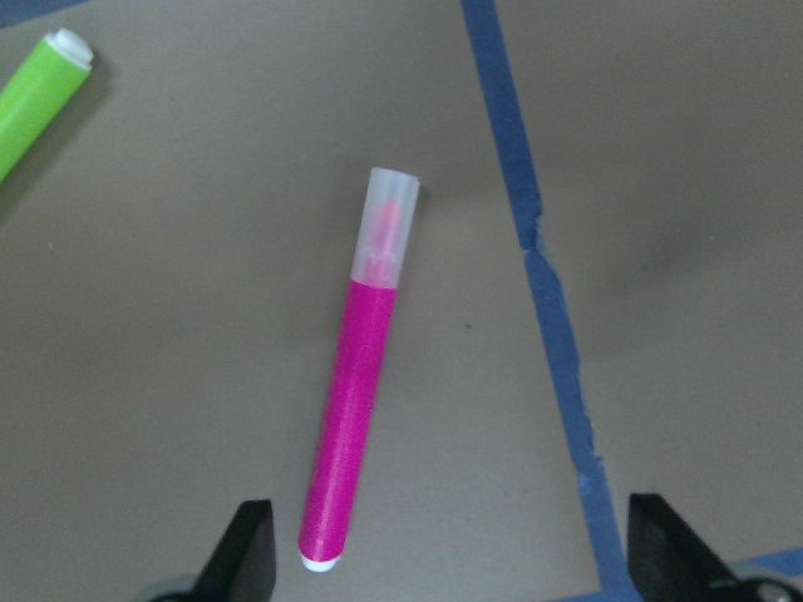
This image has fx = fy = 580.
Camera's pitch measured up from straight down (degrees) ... 8
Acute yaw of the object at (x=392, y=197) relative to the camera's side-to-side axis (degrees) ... 78
